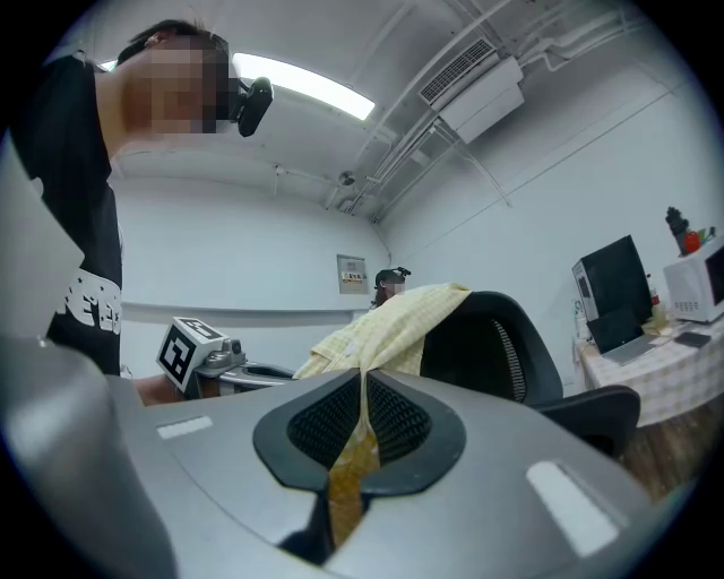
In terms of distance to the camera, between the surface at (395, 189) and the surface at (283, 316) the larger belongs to the surface at (395, 189).
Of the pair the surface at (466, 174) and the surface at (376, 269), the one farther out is the surface at (376, 269).
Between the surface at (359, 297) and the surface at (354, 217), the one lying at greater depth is the surface at (354, 217).
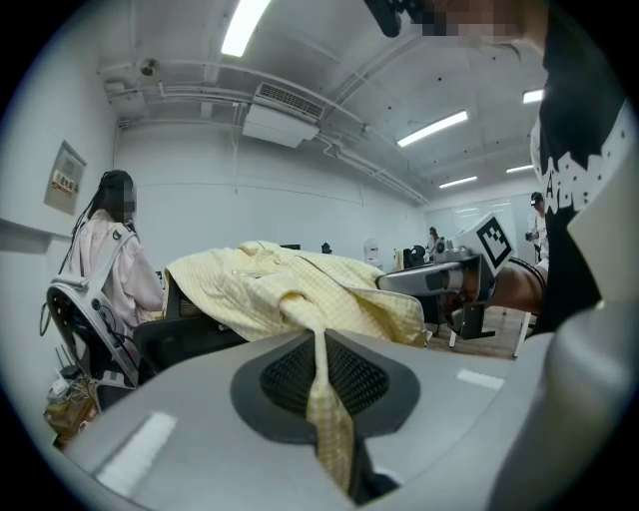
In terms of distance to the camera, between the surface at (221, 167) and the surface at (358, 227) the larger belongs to the surface at (358, 227).
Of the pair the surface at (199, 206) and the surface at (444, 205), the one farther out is the surface at (444, 205).
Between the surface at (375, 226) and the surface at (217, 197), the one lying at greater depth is the surface at (375, 226).
